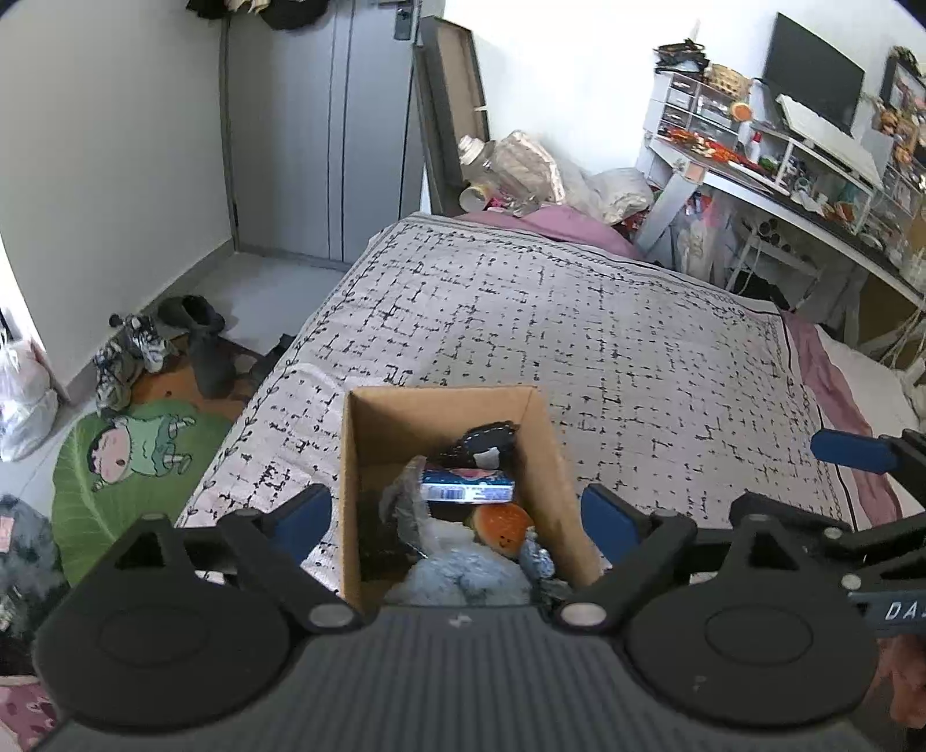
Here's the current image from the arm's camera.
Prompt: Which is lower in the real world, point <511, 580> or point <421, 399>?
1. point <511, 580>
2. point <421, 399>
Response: 1. point <511, 580>

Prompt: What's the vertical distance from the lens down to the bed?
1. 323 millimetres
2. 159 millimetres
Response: 1. 323 millimetres

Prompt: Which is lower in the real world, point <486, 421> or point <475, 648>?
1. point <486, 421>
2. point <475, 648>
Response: 1. point <486, 421>

